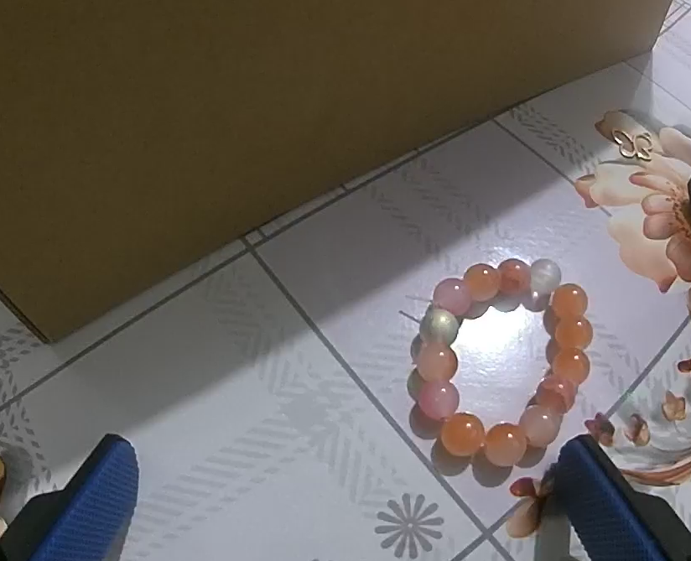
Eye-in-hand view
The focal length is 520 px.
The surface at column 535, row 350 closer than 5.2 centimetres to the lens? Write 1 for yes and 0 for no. 0
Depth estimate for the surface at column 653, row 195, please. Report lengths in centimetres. 15.7 centimetres
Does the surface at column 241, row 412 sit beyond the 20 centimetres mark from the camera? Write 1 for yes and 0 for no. 0
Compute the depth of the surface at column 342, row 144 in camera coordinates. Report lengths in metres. 0.139 metres
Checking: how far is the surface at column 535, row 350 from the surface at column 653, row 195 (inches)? 3.2 inches
